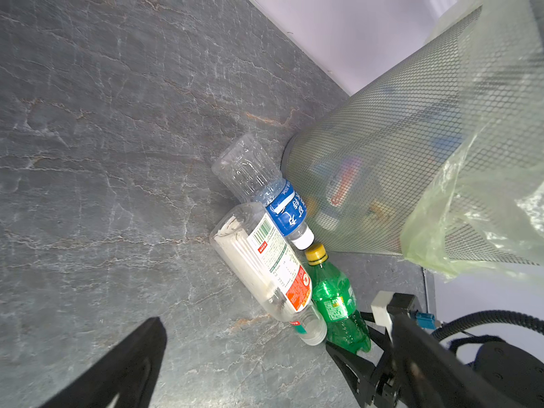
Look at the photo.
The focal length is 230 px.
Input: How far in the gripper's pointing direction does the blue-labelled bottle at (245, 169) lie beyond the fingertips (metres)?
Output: about 0.183 m
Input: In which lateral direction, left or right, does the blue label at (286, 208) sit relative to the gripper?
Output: right
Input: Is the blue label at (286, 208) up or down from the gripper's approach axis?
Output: down
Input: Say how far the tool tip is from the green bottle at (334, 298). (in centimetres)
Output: about 23.0 cm
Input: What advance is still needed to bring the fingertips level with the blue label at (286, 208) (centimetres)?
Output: about 18.2 cm
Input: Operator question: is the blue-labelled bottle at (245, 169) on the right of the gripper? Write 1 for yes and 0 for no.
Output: 0
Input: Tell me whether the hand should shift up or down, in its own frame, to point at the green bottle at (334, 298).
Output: down
